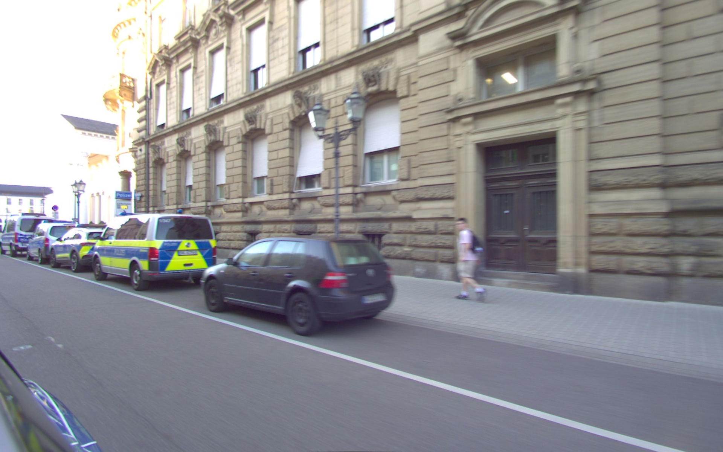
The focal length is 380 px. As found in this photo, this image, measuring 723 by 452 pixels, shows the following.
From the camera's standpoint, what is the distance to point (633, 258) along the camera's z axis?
776cm

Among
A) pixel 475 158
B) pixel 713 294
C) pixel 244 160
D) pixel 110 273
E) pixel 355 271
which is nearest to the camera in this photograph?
pixel 355 271

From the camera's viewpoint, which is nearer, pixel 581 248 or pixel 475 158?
pixel 581 248

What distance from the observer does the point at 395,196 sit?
12134 mm

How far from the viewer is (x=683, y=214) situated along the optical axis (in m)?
7.47

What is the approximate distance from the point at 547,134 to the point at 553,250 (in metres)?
2.75

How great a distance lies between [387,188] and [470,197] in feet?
10.4

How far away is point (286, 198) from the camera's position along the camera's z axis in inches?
614

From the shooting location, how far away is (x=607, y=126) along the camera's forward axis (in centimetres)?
810

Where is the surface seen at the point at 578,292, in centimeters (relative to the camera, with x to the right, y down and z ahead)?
(488, 145, 825)

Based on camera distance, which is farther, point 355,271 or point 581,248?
point 581,248

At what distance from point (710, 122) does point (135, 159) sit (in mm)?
31606

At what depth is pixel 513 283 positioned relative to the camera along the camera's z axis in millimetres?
9165

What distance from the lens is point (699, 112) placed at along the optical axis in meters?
7.32

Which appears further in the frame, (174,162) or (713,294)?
(174,162)

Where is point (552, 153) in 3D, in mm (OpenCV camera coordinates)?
(4896, -1718, 9334)

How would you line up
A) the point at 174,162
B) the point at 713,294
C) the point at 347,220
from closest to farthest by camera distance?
the point at 713,294 < the point at 347,220 < the point at 174,162

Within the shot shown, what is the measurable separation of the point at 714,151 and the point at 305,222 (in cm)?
1166

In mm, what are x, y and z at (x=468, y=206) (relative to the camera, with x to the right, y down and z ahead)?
(2977, -457, 9961)

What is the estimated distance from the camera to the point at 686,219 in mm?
7362

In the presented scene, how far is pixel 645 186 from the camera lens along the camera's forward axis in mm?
7677

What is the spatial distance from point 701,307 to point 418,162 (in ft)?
23.6

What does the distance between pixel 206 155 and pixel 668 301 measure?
19.8 m
